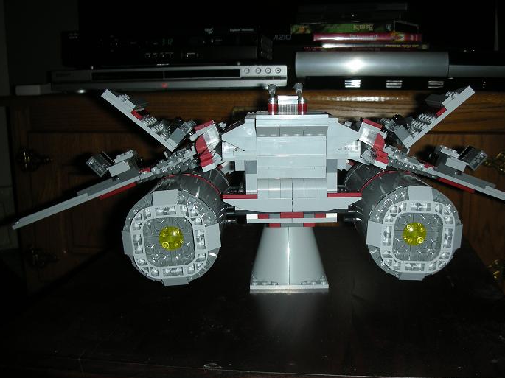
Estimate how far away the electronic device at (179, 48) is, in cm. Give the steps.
Opposite edges: (61, 50), (272, 46)
True size ≈ 44.4 cm
Apparent size = √((272 - 61)² + (50 - 46)²) = 211 px
Focal length ≈ 570 px
Distance = focal length · true size / apparent size = 570 · 44.4 / 211 = 119.9 cm
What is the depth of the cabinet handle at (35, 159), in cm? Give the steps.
Opposite edges: (16, 159), (51, 159)
True size ≈ 5.9 cm
Apparent size = 51 - 16 = 35 px
Distance = focal length · true size / apparent size = 570 · 5.9 / 35 = 96.1 cm
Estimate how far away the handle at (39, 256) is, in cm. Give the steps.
Opposite edges: (25, 249), (55, 262)
True size ≈ 5.8 cm
Apparent size = √((55 - 25)² + (262 - 249)²) = 33 px
Distance = focal length · true size / apparent size = 570 · 5.8 / 33 = 100.2 cm
